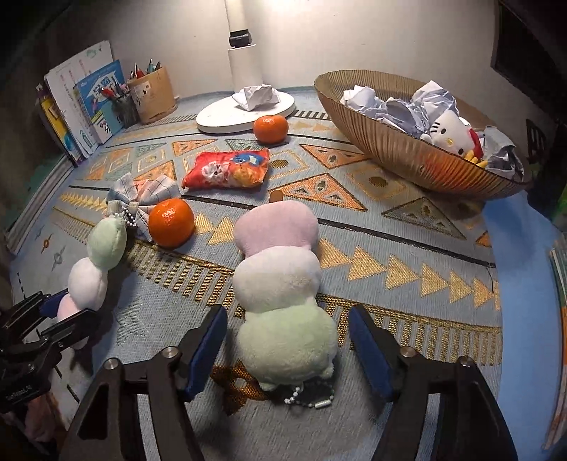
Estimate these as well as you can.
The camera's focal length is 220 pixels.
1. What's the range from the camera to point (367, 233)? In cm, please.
16 centimeters.
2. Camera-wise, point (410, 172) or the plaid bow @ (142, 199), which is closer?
Point (410, 172).
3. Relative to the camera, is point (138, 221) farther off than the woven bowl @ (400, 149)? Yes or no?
Yes.
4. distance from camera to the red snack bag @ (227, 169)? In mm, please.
179 millimeters.
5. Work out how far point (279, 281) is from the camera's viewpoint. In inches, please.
4 inches.
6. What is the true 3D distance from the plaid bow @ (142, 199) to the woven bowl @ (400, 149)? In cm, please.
22 centimeters.
